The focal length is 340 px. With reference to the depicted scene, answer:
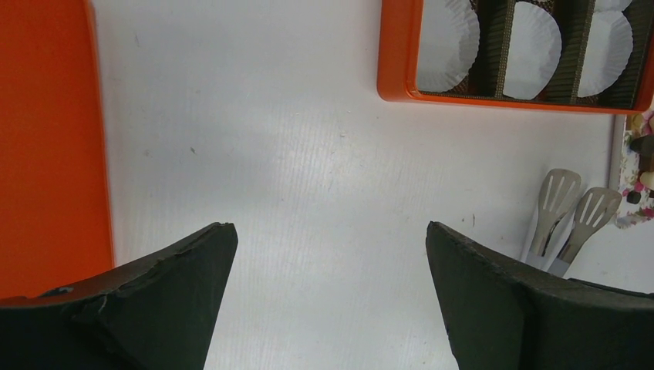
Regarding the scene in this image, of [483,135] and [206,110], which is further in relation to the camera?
[483,135]

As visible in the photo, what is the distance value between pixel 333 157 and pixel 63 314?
0.894ft

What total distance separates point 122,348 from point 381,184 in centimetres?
29.1

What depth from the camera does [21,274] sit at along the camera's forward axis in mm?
251

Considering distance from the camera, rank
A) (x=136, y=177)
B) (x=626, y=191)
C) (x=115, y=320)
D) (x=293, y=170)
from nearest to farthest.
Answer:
(x=115, y=320), (x=136, y=177), (x=293, y=170), (x=626, y=191)

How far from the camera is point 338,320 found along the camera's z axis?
36.1 centimetres

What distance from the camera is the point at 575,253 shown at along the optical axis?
44.9 cm

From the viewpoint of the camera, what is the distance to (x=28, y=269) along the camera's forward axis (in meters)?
0.25

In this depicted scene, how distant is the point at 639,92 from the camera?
38.1cm

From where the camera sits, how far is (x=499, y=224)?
0.41 metres

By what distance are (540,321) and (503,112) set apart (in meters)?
0.37

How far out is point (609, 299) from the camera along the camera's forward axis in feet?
0.22

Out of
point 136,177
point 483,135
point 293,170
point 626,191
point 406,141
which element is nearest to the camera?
point 136,177

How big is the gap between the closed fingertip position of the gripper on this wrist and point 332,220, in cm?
18.5

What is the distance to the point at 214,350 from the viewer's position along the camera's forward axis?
0.32 m

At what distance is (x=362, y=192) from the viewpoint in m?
0.34

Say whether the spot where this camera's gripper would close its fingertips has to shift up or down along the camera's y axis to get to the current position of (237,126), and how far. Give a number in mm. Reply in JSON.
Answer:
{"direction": "up", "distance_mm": 71}

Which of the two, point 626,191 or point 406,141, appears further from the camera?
point 626,191

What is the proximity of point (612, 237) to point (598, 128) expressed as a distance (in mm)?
180

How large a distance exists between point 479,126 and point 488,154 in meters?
0.04

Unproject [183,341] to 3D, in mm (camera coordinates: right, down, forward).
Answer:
(-45, 47, 102)

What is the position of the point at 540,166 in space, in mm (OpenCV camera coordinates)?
(262, -28, 417)

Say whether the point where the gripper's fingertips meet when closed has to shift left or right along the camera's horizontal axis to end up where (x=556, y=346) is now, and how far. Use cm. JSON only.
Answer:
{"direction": "right", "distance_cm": 4.5}

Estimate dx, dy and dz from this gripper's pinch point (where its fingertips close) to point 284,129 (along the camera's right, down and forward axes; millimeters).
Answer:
(-41, -70, 150)

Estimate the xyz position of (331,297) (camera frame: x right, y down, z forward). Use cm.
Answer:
(0.0, 11.4, 35.1)

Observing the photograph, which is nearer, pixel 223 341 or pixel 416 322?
pixel 223 341

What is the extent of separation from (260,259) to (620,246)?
1.809 ft
